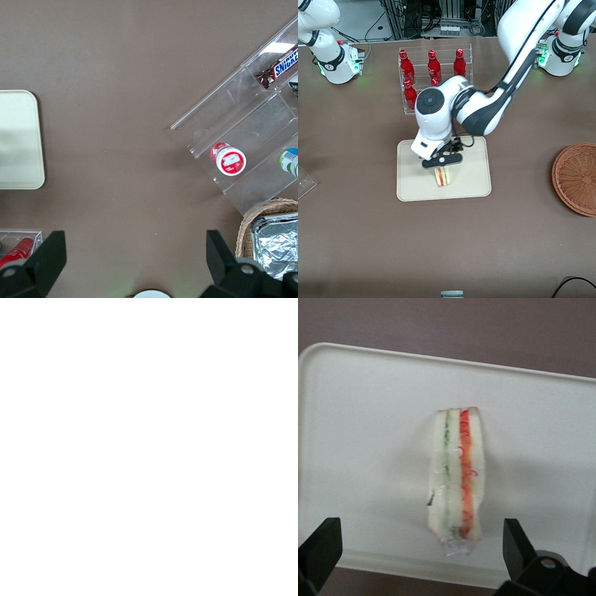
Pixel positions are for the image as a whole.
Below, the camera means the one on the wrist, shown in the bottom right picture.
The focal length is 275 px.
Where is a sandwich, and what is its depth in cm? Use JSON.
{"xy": [457, 472], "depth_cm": 26.5}
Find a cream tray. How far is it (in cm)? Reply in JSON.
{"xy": [357, 422], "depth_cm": 32.1}
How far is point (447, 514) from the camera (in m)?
0.26
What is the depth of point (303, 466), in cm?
33.0
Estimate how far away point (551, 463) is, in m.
0.32
